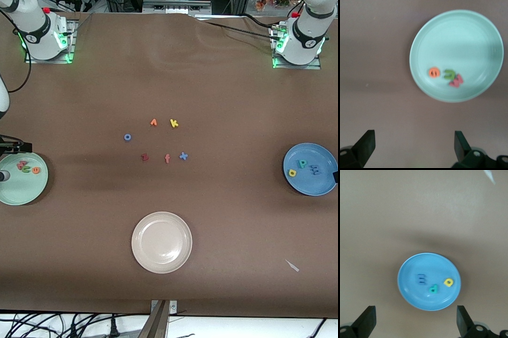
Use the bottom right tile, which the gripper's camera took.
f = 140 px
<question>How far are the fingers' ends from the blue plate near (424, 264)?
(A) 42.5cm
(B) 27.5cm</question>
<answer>B</answer>
